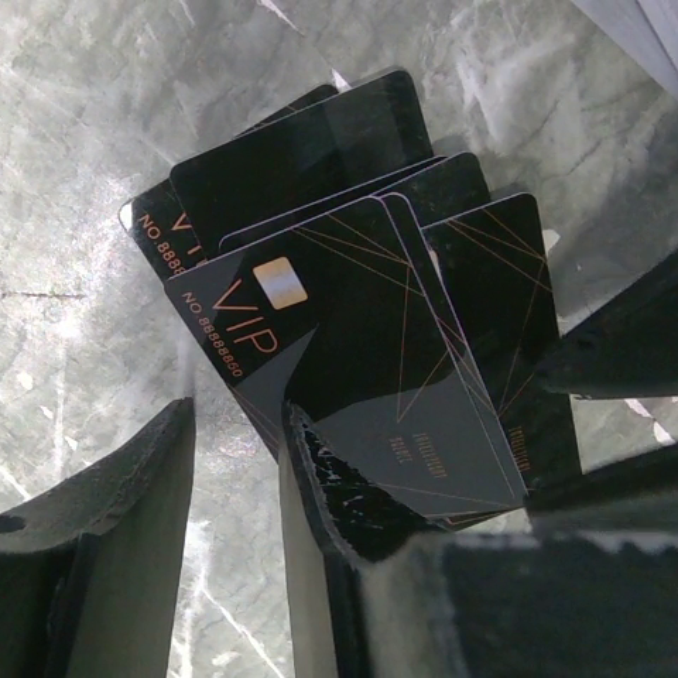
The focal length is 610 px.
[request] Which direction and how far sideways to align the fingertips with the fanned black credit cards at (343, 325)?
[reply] 2.5 centimeters right
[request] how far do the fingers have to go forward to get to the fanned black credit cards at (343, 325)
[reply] 1.2 centimeters
